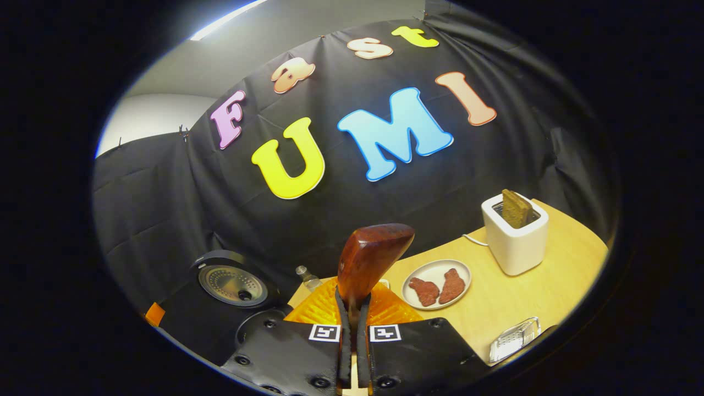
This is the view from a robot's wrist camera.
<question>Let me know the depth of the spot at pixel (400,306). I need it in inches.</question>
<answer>3.4 in</answer>
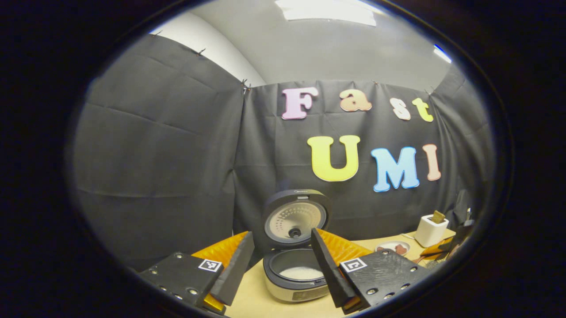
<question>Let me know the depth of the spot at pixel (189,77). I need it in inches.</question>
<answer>24.9 in</answer>
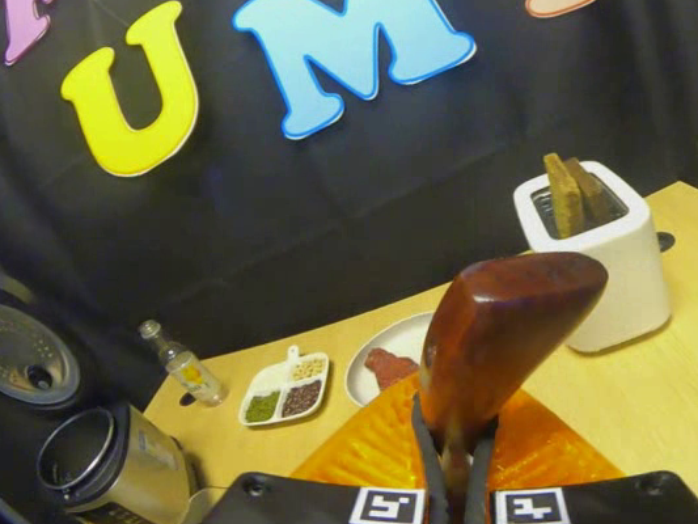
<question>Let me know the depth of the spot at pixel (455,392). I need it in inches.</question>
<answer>3.6 in</answer>
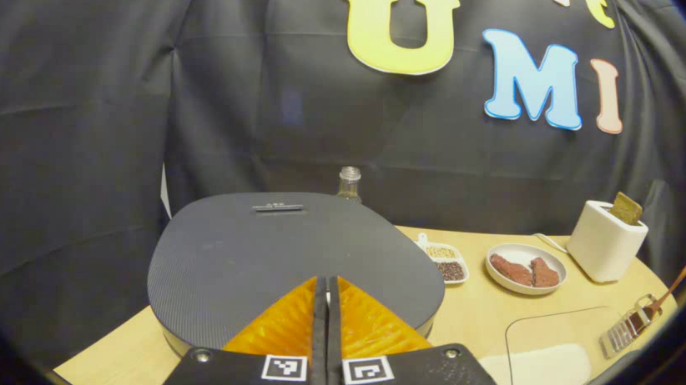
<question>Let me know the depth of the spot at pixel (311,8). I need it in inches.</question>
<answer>23.5 in</answer>
